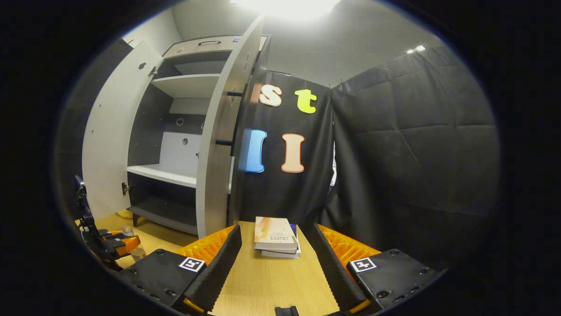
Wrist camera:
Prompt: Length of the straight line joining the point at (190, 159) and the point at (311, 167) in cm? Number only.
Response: 85.3

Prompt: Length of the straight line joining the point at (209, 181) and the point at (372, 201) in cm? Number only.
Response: 82.6

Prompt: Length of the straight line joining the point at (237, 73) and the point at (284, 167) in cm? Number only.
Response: 84.2

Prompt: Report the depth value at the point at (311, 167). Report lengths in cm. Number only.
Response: 112.0

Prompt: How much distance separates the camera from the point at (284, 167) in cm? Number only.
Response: 105.0

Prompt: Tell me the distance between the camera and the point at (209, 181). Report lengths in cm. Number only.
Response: 23.9

